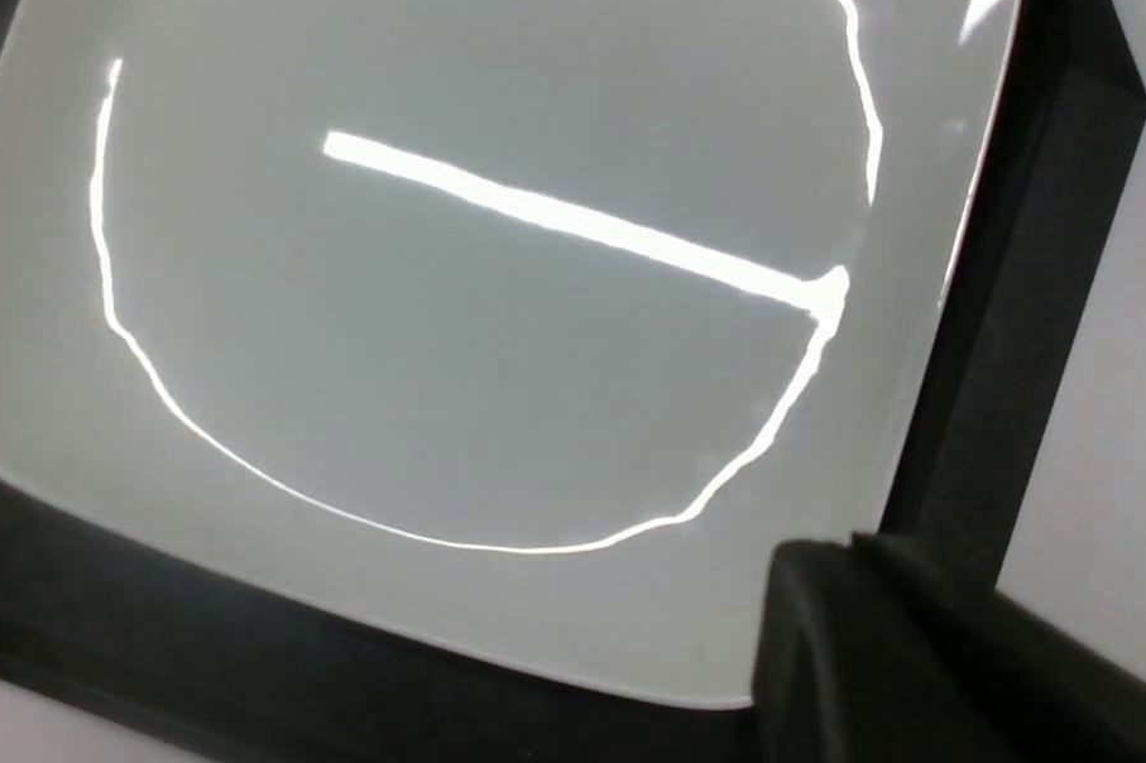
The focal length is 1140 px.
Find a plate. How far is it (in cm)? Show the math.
Pixel: (454, 228)
Opposite edges: (1, 59), (939, 314)
Apparent size = sqrt((939 - 1)**2 + (314 - 59)**2) = 972 px
Real size ~ 26.0 cm
Depth = focal length * real size / apparent size = 1140 * 26.0 / 972 = 30.5 cm
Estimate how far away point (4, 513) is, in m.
0.289
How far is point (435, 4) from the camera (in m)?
0.313
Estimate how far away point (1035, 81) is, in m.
0.321
